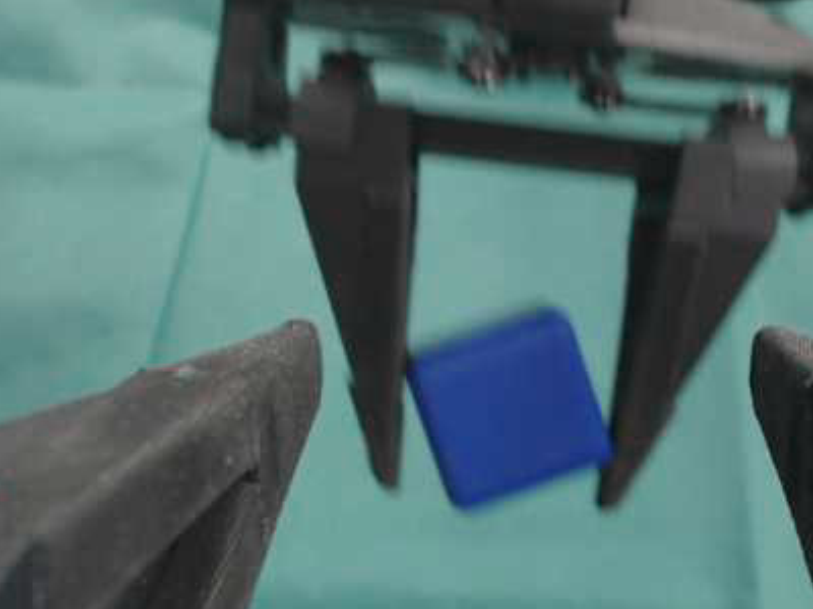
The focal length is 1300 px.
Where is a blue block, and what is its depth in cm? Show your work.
Pixel: (507, 402)
Edges: (427, 435), (588, 379)
Size in pixels = √((588 - 427)² + (435 - 379)²) = 170 px
Physical size ≈ 3.2 cm
Distance = focal length × physical size / size in pixels = 1300 × 3.2 / 170 = 24.5 cm
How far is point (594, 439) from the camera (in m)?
0.246
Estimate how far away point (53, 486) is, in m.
0.100
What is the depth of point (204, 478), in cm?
12.2
